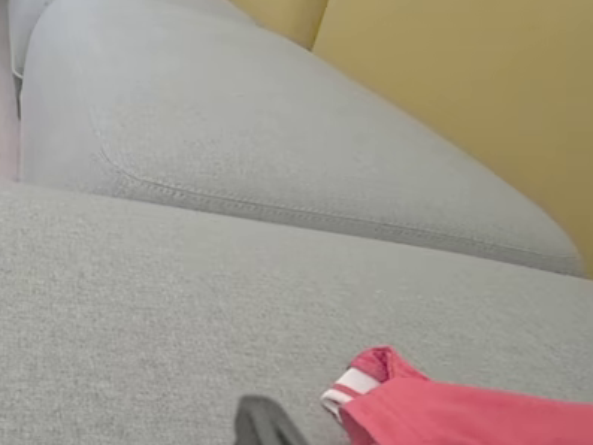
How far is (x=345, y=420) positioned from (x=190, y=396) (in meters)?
0.058

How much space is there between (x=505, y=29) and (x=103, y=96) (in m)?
0.611

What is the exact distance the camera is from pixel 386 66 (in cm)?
146.2

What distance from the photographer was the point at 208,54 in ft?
3.577

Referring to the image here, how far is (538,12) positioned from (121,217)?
84.0cm

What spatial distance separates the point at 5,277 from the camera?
317 mm

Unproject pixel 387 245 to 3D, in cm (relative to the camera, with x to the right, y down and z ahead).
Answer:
(6.1, 1.8, 54.9)

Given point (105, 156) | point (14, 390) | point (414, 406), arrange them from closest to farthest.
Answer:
point (14, 390), point (414, 406), point (105, 156)

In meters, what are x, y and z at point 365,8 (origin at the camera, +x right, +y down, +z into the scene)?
(0.118, -0.406, 1.589)

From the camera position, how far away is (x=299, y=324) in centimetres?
36.2

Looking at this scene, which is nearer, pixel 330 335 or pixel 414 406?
pixel 414 406

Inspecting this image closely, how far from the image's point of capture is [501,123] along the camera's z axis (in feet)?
3.701

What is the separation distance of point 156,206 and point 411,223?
0.348m

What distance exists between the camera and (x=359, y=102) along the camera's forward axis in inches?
43.37

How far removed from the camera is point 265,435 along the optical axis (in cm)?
9.5

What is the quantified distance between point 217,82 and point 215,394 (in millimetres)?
696

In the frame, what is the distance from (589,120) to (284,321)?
728mm

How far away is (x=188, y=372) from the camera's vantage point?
29.4cm

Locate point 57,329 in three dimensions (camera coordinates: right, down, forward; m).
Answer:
(-0.097, 0.042, 0.290)

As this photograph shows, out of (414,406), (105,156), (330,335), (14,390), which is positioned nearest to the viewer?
(14,390)

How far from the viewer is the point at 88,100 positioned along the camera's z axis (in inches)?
32.89

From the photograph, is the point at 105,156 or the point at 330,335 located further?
the point at 105,156

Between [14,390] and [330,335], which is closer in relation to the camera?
[14,390]
